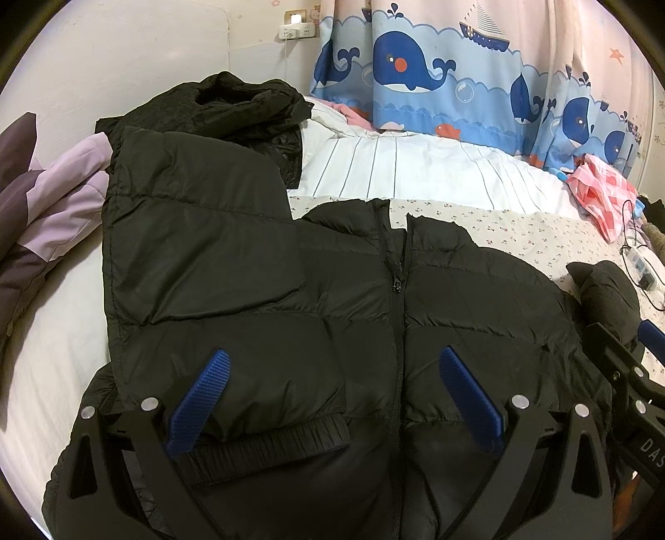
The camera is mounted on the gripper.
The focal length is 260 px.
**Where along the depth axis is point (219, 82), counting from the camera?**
roughly 42.3cm

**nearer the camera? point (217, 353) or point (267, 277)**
point (217, 353)

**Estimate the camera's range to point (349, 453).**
roughly 13.6cm

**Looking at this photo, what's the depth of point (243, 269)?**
roughly 19.2cm

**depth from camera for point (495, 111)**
roughly 64.7cm

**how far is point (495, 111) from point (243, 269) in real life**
roughly 100.0cm

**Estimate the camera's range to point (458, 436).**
roughly 15.0cm

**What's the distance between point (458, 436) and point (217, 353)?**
roughly 17.5cm

